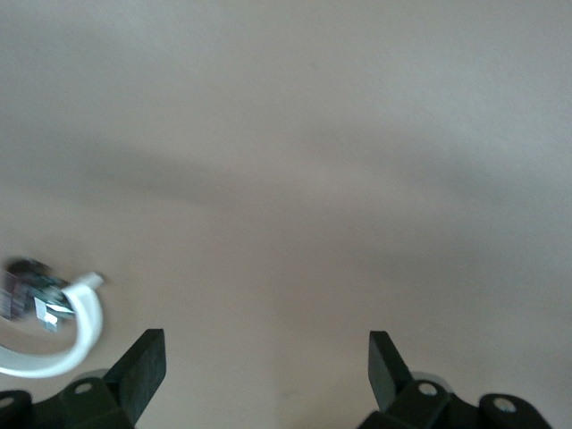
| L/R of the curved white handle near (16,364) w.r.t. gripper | left |
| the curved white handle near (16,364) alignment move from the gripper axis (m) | 0.307 left and 0.128 down |
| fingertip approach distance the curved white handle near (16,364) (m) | 0.225 |
